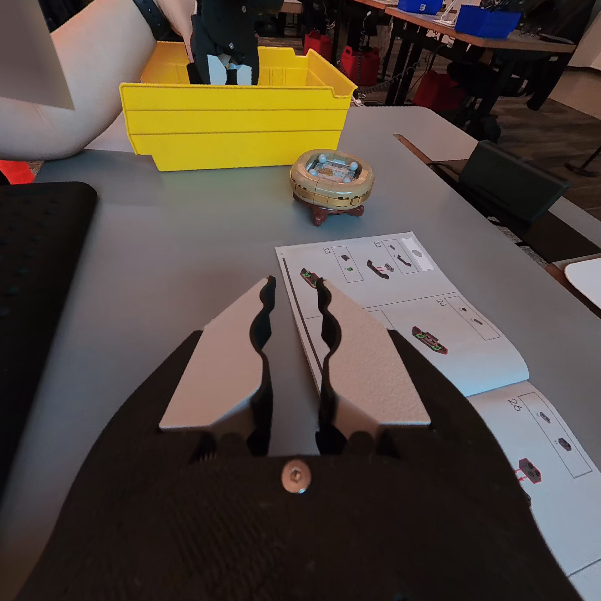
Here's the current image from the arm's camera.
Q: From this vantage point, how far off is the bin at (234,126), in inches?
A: 13.0 in, roughly.
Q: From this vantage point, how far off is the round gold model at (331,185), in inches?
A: 10.7 in, roughly.
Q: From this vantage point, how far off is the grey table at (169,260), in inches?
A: 10.3 in, roughly.
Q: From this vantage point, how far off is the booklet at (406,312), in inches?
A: 9.5 in, roughly.
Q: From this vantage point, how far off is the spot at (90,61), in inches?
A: 12.1 in, roughly.
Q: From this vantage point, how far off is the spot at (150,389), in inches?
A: 2.8 in, roughly.
